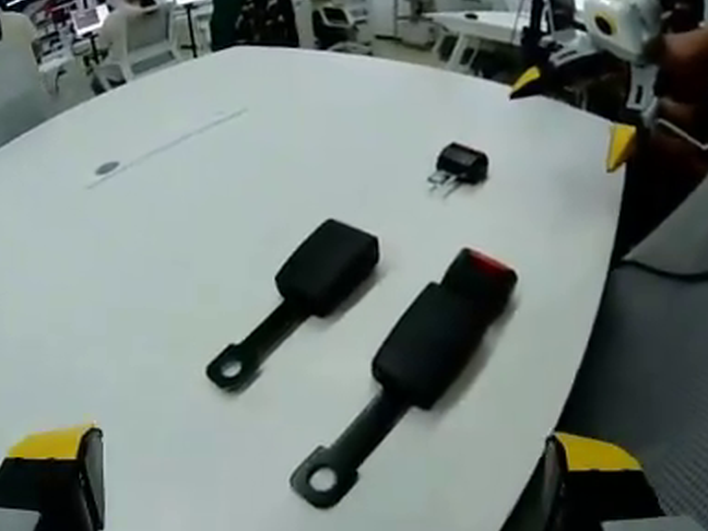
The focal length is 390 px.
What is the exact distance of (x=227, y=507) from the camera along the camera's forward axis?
17.7 cm

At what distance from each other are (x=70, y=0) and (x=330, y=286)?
17.250ft

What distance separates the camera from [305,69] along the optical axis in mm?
787

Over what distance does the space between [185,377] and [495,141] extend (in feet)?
1.553

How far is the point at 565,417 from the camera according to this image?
0.221 m

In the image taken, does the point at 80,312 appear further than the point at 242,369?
Yes

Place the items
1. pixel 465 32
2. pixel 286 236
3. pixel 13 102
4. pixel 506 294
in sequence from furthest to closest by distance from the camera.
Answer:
pixel 465 32, pixel 13 102, pixel 286 236, pixel 506 294

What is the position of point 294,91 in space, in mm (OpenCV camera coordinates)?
(-107, -321, 664)

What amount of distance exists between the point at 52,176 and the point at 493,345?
643 mm

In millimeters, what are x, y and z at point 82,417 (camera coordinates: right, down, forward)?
(-184, 108, 207)

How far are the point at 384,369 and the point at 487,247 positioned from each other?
16.8 centimetres

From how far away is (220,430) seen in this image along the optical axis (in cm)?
21.2

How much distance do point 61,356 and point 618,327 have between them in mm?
443

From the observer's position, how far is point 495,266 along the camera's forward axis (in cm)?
27.1

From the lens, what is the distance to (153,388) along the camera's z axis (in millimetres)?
230

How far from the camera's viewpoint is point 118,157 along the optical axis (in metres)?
0.498

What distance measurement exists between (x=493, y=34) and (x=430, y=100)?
1.503 metres

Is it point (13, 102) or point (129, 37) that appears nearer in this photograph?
point (13, 102)

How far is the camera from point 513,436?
20.7 cm

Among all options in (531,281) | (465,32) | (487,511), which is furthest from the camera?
(465,32)

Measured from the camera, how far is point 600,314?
0.288 metres

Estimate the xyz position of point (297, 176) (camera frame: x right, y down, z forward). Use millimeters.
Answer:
(-62, -100, 428)
